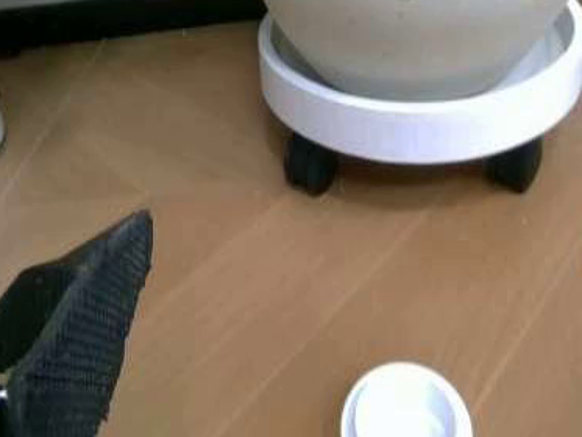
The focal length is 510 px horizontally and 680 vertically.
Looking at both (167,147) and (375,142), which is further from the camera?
(167,147)

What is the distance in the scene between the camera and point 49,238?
1.971 feet

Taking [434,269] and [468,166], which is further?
[468,166]

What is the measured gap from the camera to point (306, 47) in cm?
52.9

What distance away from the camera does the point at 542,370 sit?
0.401 meters

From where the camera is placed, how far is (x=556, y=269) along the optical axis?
1.544ft

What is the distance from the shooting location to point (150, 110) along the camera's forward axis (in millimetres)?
780

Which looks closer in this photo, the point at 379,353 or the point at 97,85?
the point at 379,353

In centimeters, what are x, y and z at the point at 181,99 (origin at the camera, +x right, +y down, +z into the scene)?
(-17.0, -14.0, 79.4)

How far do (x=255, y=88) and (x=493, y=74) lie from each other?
15.62 inches

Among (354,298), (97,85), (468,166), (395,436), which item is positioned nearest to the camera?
(395,436)

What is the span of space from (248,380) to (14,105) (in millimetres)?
644

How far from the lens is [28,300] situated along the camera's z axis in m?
0.093

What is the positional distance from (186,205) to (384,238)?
241mm

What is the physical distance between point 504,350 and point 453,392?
0.233ft

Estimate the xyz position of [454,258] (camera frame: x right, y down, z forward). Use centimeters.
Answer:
(16.6, 3.0, 49.8)

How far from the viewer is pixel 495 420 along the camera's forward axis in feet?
1.245

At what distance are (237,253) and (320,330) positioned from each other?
0.419ft

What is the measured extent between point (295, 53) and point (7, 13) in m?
0.704

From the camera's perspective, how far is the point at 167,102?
0.795 metres

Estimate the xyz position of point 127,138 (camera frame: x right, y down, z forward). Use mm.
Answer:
(-236, -87, 735)

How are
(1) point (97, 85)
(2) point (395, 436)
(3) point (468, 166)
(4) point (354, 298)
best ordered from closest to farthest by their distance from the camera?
(2) point (395, 436)
(4) point (354, 298)
(3) point (468, 166)
(1) point (97, 85)

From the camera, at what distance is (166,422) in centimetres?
41.7
